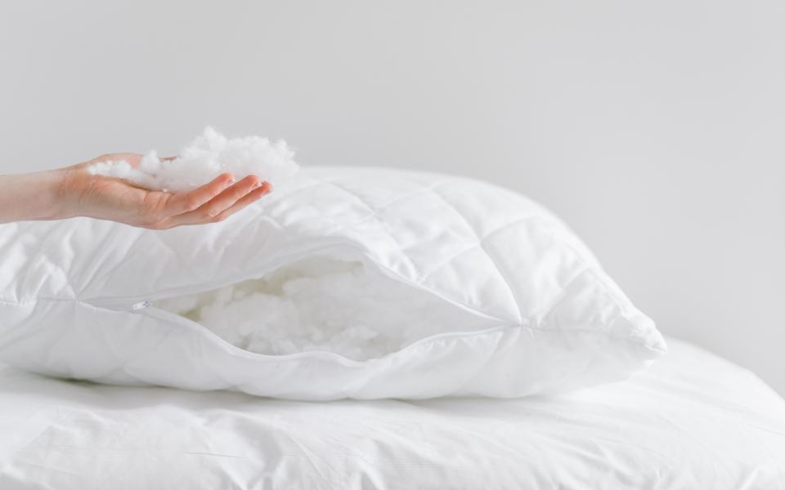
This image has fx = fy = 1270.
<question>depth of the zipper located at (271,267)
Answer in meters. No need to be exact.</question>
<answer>1.06 m</answer>
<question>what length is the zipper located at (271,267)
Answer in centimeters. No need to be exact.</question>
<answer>37 cm</answer>
